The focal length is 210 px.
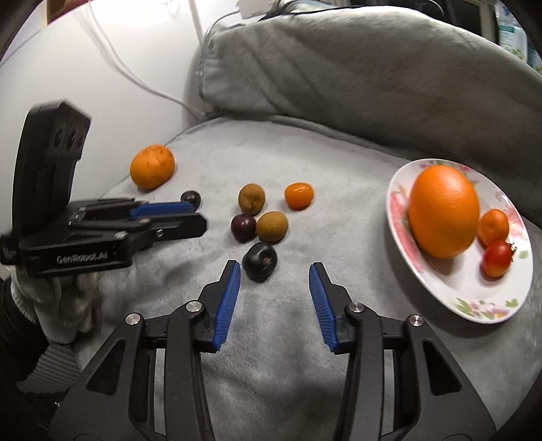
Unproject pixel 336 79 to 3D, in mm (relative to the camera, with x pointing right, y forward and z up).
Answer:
(82, 220, 173)

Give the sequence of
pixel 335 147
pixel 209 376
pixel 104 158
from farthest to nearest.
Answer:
pixel 104 158, pixel 335 147, pixel 209 376

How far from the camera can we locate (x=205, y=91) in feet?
1.102

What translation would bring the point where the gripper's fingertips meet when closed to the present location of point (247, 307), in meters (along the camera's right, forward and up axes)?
(-0.019, 0.009, -0.030)

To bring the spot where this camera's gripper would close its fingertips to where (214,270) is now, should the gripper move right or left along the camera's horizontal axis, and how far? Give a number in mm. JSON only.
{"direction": "left", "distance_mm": 49}

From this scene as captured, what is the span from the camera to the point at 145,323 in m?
0.065

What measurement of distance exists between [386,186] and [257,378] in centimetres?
20.9

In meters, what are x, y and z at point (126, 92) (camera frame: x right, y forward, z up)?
(-0.270, 0.265, 0.224)

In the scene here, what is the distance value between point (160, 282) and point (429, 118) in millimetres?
326

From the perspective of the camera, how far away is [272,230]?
16.9 centimetres

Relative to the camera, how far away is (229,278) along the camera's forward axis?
103 millimetres

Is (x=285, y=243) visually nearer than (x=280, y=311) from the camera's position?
No

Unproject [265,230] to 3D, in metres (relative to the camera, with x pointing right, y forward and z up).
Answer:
(-0.006, 0.171, -0.014)

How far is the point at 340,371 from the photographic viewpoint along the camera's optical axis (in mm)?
96

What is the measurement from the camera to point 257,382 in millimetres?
98

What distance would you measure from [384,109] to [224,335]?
271mm

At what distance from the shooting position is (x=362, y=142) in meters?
0.262

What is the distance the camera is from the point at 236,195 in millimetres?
228

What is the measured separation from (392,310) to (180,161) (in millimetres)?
339

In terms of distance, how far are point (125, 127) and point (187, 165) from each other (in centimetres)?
17.1

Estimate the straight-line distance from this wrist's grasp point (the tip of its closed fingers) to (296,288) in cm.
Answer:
2.8

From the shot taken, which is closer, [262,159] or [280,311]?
[280,311]

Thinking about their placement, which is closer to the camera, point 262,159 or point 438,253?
point 438,253

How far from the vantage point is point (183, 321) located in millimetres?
67

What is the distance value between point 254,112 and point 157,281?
32.4 cm

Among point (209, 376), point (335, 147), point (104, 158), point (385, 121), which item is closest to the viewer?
point (209, 376)

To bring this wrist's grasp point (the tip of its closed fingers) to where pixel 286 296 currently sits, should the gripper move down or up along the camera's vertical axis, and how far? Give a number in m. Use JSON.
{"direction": "down", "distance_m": 0.022}
